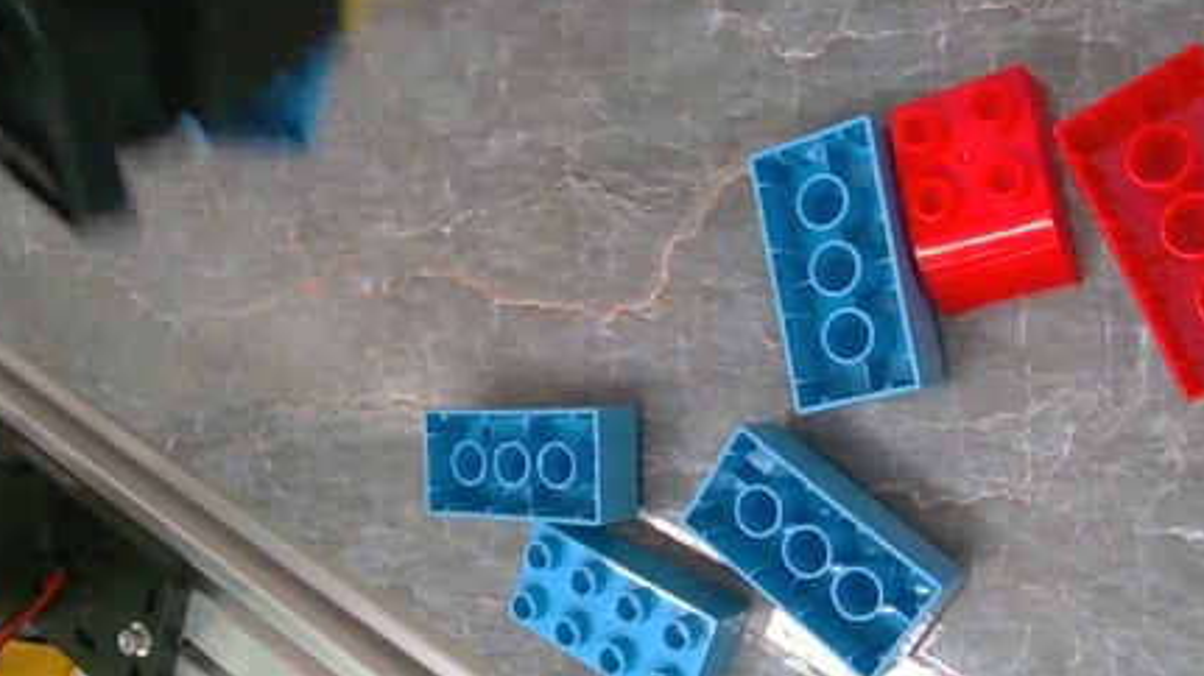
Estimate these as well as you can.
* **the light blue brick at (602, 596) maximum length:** 6.5 cm.
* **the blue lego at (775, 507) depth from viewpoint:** 27.9 cm.
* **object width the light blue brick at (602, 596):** 3.6 cm.
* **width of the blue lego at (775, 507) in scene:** 3.5 cm.
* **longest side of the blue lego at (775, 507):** 6.4 cm.
